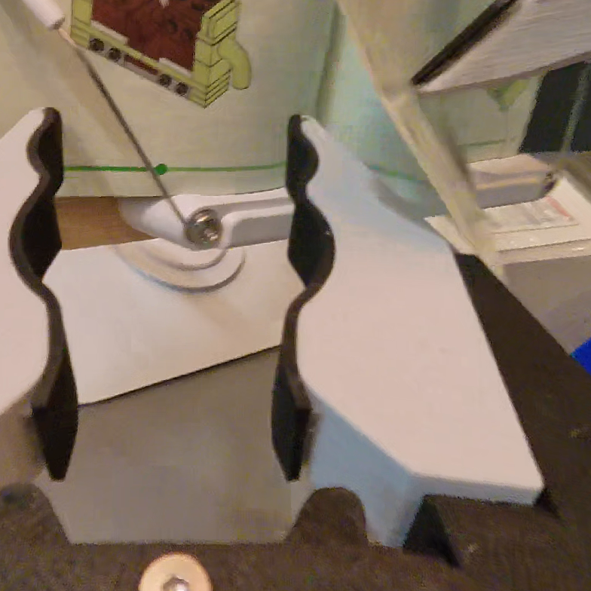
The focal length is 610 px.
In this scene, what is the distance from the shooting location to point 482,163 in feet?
0.901

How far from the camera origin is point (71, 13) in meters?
0.124

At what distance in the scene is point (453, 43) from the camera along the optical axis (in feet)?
0.365

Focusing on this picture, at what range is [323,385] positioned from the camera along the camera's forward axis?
0.077 m

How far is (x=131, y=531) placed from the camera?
25.6 cm

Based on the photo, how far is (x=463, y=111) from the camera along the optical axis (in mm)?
248

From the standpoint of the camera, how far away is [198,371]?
31.2 centimetres

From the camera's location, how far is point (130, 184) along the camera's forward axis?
15.5 cm
